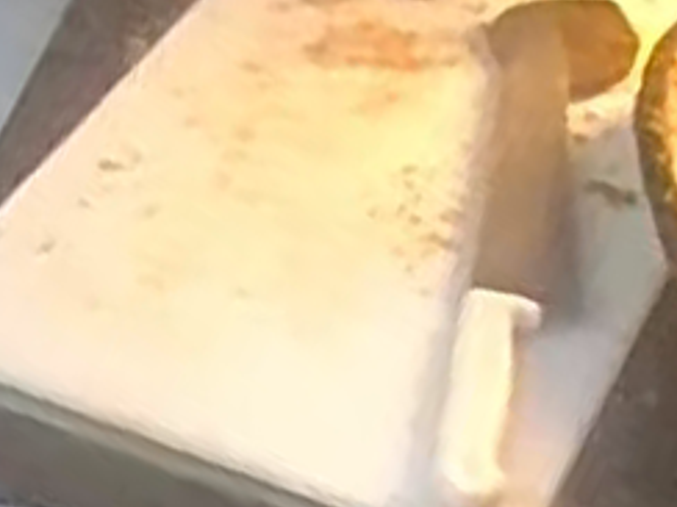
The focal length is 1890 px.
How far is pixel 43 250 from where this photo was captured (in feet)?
2.866

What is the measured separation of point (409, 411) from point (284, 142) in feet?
0.652

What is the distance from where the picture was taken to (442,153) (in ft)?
3.083

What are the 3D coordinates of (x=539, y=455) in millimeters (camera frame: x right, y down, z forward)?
(84, 85, 785)

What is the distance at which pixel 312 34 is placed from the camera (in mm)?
1009

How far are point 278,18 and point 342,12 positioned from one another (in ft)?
0.111

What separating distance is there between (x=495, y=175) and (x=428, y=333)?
4.32 inches

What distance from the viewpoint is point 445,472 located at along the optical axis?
2.542 ft

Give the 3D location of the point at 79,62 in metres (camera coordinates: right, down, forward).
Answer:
(-0.130, -0.096, 0.977)

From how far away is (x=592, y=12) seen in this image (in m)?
0.997

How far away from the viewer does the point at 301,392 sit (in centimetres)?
82.0

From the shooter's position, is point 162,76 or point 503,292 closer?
point 503,292

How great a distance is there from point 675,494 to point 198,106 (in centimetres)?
32.9

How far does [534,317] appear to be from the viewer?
84.3cm

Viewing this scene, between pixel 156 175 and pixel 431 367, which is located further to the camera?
pixel 156 175

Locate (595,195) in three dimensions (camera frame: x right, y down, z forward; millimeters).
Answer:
(125, -29, 915)

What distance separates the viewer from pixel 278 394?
2.688 ft

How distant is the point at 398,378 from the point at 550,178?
0.150 meters

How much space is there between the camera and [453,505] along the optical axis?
30.17 inches

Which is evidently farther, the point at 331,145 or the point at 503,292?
the point at 331,145

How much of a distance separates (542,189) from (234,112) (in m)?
0.161
